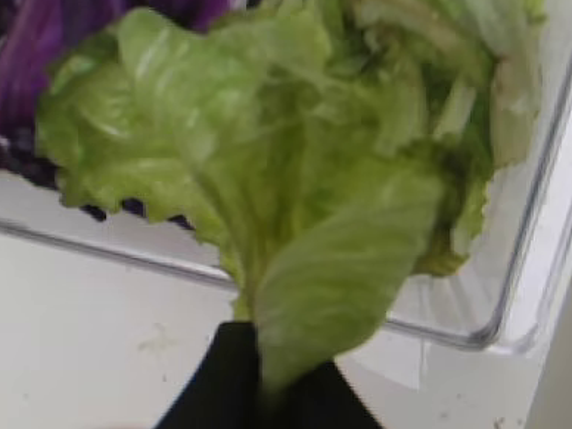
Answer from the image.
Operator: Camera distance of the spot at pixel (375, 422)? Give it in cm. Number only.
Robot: 8.9
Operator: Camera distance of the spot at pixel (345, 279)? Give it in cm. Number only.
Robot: 10.3
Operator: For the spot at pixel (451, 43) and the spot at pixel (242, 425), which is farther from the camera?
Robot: spot at pixel (451, 43)
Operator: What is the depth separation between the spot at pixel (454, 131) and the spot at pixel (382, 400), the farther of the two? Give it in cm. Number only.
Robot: 5.7
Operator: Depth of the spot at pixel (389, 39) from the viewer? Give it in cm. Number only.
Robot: 20.9
